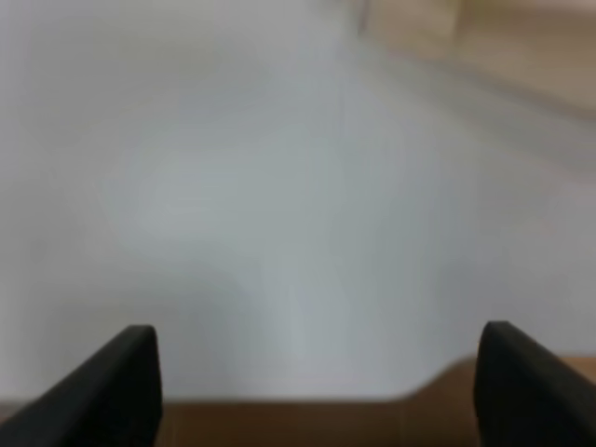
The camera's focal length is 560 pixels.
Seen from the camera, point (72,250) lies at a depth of 33.4 centimetres.
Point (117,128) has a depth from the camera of 35.0 centimetres.
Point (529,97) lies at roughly 36.0 centimetres from the camera.
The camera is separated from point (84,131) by 34.9 centimetres.
